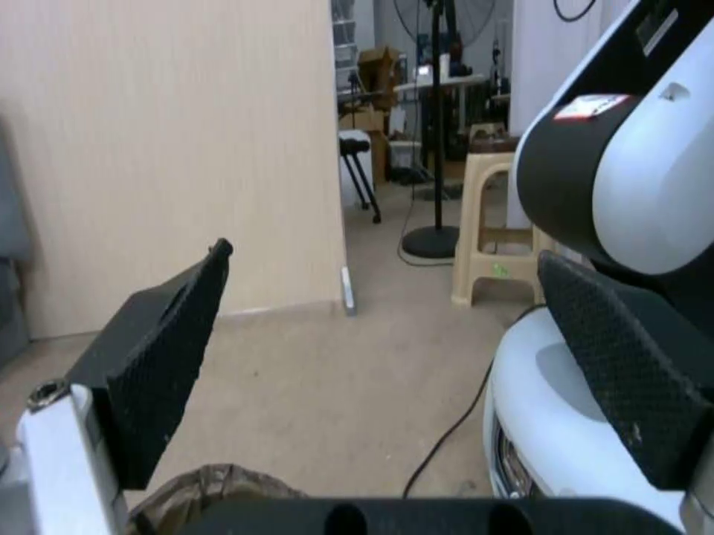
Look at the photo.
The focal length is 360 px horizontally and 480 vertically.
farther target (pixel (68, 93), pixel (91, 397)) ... Pixel (68, 93)
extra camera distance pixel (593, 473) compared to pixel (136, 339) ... 13 in
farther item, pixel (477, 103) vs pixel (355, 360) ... Pixel (477, 103)
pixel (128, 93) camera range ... 48 in
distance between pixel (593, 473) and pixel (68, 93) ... 63 in
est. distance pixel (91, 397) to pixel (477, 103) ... 206 in
